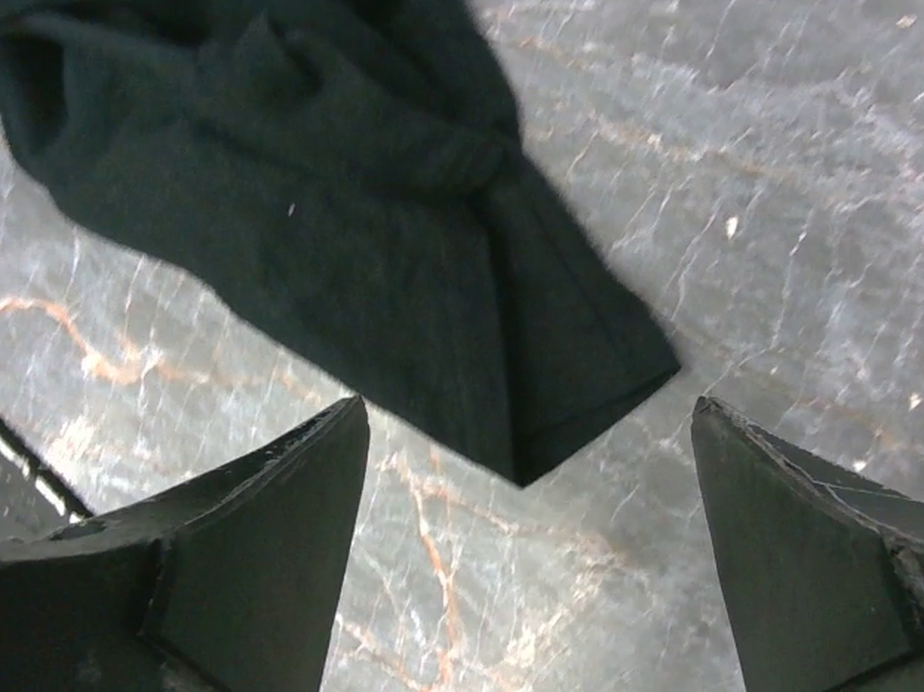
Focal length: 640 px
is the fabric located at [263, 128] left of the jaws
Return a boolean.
true
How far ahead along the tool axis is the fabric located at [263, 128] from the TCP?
About 6.4 cm along the axis.
